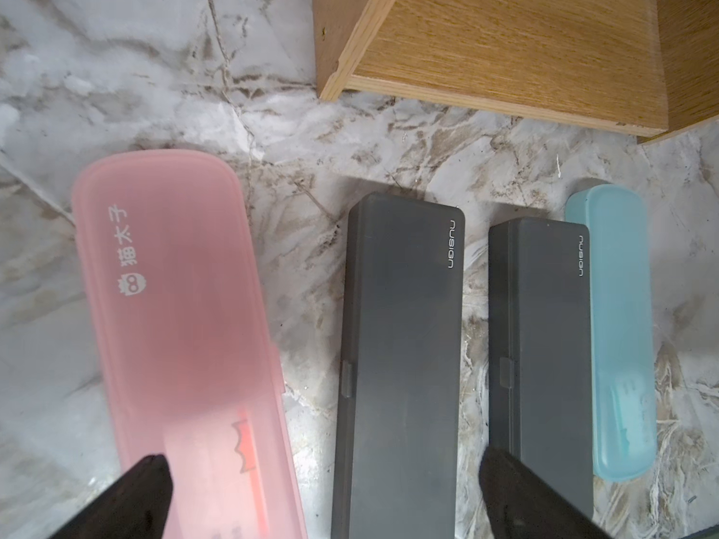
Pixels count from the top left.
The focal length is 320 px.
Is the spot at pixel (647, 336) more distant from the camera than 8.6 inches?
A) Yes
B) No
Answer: A
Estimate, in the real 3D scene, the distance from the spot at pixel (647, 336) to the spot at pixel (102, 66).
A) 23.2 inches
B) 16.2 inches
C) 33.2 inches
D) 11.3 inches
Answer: B
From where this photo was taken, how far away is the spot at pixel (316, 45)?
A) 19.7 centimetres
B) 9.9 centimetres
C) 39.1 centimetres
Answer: A
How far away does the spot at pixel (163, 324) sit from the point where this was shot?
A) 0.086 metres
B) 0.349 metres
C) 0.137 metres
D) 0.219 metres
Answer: C
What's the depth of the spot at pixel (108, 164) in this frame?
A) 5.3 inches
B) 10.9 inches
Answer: A
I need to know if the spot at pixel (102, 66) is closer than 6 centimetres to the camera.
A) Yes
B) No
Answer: B
